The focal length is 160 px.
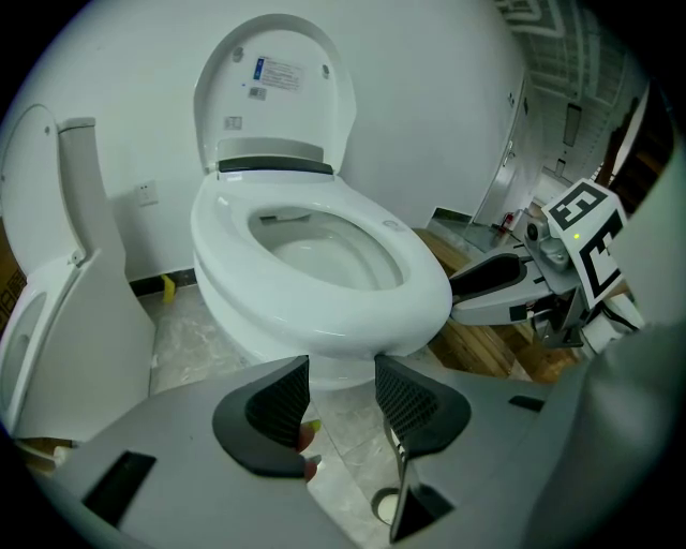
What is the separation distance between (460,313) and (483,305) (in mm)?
24

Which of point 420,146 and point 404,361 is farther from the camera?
point 420,146

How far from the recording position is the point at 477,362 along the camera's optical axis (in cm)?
47.4

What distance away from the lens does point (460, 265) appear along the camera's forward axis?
2.634ft

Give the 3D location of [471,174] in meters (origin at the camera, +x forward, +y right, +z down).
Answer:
(1.009, 1.086, -0.855)

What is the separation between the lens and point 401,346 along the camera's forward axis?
10.7cm

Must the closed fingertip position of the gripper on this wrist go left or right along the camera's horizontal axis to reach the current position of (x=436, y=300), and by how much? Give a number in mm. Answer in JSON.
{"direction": "right", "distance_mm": 77}

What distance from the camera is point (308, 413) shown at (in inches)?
14.88

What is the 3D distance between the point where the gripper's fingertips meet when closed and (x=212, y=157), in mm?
499

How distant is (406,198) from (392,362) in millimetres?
1035

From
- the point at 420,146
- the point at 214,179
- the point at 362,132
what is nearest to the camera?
the point at 214,179

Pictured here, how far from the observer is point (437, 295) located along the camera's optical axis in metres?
0.134

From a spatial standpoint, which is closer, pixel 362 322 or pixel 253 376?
pixel 253 376

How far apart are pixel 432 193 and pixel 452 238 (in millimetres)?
349

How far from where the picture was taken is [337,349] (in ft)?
0.321

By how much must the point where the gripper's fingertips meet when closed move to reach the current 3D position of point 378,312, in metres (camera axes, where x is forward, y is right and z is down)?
(0.001, 0.018, -0.027)

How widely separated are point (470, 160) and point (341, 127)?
3.972ft

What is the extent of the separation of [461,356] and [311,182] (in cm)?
78.4

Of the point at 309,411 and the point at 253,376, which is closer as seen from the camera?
the point at 253,376

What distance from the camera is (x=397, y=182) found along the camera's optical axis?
2.581 ft

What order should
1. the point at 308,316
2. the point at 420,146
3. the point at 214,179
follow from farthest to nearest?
the point at 420,146 > the point at 214,179 > the point at 308,316

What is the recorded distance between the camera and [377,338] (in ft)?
0.337

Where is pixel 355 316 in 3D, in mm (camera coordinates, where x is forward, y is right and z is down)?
(106, 9, 28)

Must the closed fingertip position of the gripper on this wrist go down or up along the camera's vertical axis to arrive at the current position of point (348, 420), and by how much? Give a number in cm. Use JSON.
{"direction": "down", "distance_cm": 37.0}

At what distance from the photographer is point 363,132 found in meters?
0.542

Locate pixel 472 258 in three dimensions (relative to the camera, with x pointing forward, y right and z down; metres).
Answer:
(0.906, 0.871, -0.114)

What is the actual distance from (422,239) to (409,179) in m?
0.386
